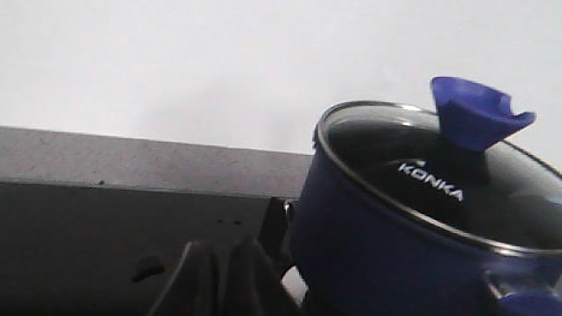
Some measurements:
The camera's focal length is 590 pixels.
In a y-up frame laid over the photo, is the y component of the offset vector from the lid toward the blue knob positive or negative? Positive
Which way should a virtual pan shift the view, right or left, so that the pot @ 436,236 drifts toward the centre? Right
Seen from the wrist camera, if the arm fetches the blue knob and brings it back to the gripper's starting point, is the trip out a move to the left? No
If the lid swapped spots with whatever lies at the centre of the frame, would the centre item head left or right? Right
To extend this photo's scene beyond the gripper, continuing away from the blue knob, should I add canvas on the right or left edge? Left
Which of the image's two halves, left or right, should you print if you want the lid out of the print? Left
